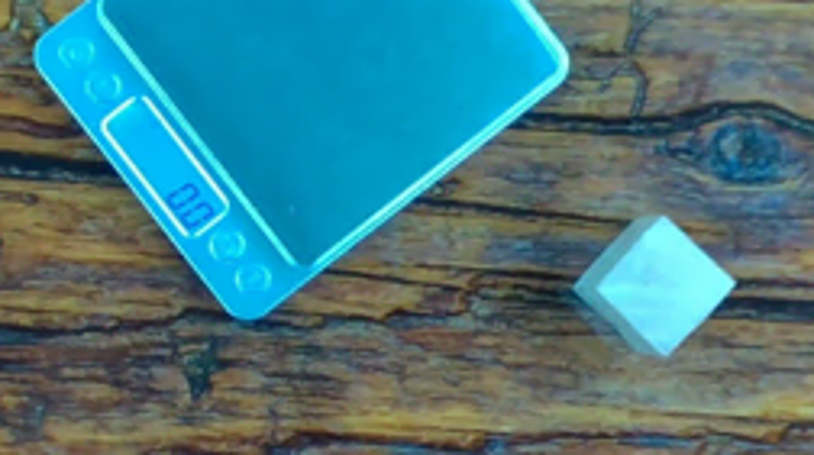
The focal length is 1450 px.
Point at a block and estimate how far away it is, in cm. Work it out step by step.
Position in the image: (657, 285)
Edges: (612, 243), (696, 328)
Apparent size = sqrt((696 - 612)**2 + (328 - 243)**2) = 120 px
Actual size ~ 3.4 cm
Depth = focal length * actual size / apparent size = 1450 * 3.4 / 120 = 41.1 cm
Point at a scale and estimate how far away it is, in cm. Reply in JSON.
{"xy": [318, 46], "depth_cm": 42.8}
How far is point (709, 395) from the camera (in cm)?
44.4
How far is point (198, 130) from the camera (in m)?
0.428
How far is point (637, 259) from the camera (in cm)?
41.5
